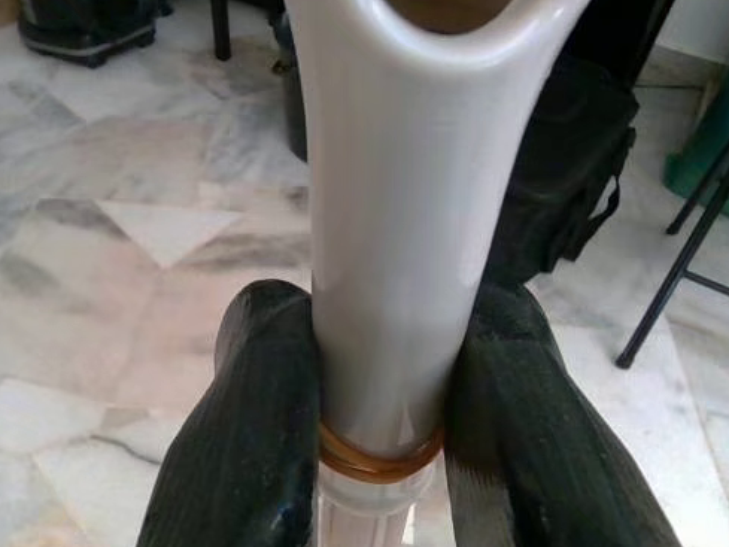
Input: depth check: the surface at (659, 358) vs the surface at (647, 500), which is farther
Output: surface at (659, 358)
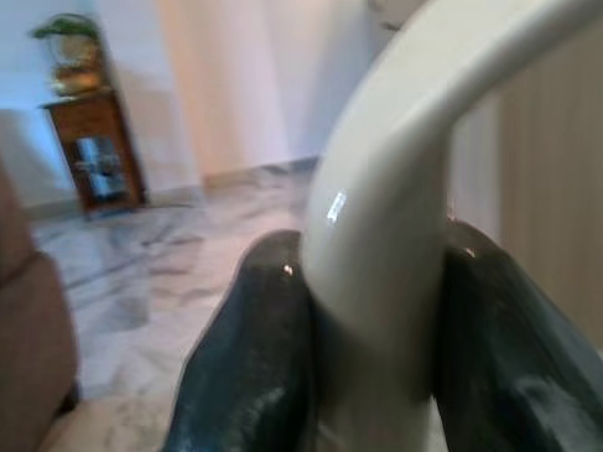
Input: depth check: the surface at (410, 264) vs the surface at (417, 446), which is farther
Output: surface at (417, 446)
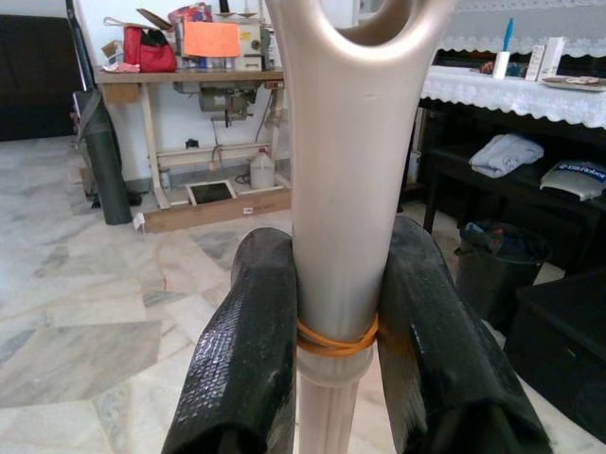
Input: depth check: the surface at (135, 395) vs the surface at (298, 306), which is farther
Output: surface at (135, 395)
